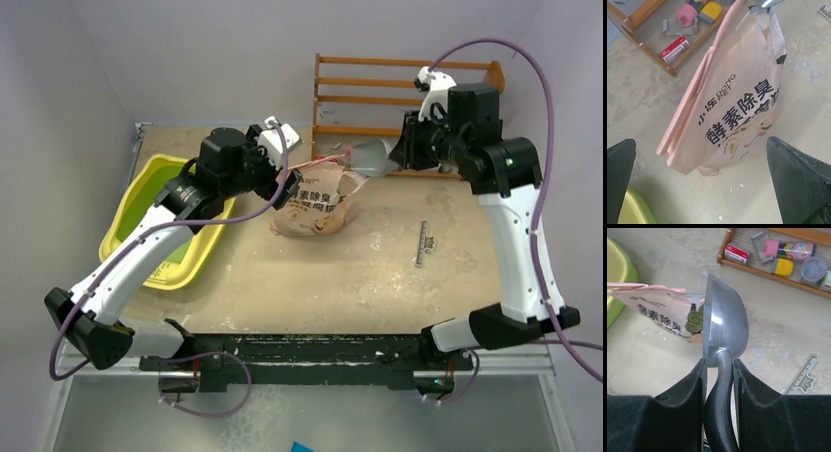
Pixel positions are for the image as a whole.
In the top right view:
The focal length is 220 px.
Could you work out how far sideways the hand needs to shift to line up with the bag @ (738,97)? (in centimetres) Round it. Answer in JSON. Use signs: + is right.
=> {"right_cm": 4}
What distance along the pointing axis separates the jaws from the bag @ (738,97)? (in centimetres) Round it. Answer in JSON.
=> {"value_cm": 10}
